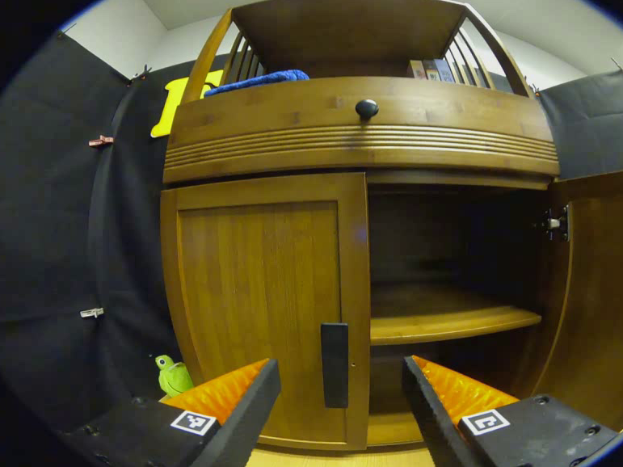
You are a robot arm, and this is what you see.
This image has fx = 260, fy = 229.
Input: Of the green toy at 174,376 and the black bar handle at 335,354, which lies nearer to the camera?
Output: the black bar handle
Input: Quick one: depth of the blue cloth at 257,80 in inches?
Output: approximately 14.0 inches
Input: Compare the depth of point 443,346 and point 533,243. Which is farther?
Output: point 443,346
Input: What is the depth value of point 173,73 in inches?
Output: approximately 31.8 inches
